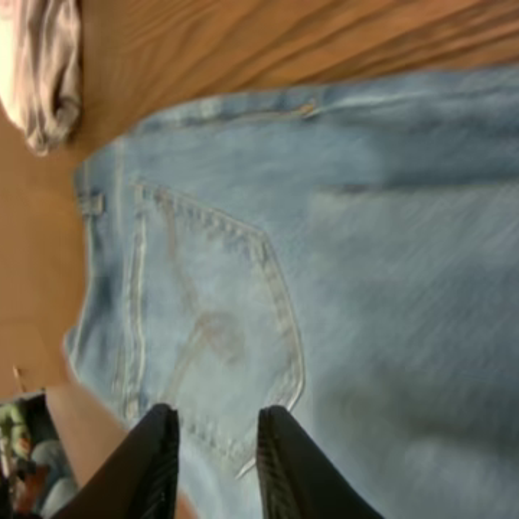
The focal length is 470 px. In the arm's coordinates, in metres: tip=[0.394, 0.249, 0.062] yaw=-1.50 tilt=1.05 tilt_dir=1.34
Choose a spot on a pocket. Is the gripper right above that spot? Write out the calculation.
Pocket: pixel (215, 336)
Where the gripper would land: (427, 363)
Offset right in the picture ≈ -0.114 m
Offset up in the picture ≈ -0.026 m, after correcting for the viewing angle (in raw pixels, the point is above the landing spot)
Picture right, in the arm's axes = (cos(yaw), sin(yaw)) = (cos(-1.50), sin(-1.50)) = (0.071, -0.997)
Picture up, in the arm's axes = (-sin(yaw), cos(yaw)) = (0.997, 0.071)
Move = offset right × picture right + offset up × picture up = -0.114 × (0.071, -0.997) + (-0.026) × (0.997, 0.071) = (-0.034, 0.112) m
Target = tip + move = (0.394, 0.249) + (-0.034, 0.112) = (0.360, 0.361) m
Distance to move = √((-0.034)² + 0.112²) = 0.117 m
Lined up (within 0.02 m)? 0.117 ≥ 0.02, so no
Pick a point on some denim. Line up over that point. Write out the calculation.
Denim: pixel (385, 245)
Where the gripper would land: (427, 363)
Offset right in the picture ≈ -0.017 m
Offset up in the picture ≈ 0.031 m
Picture right, in the arm's axes = (cos(yaw), sin(yaw)) = (cos(-1.50), sin(-1.50)) = (0.071, -0.997)
Picture up, in the arm's axes = (-sin(yaw), cos(yaw)) = (0.997, 0.071)
Move = offset right × picture right + offset up × picture up = -0.017 × (0.071, -0.997) + 0.031 × (0.997, 0.071) = (0.030, 0.019) m
Target = tip + move = (0.394, 0.249) + (0.030, 0.019) = (0.424, 0.268) m
Distance to move = √(0.030² + 0.019²) = 0.036 m
Lined up to begin with (within 0.02 m)? 0.036 ≥ 0.02, so no
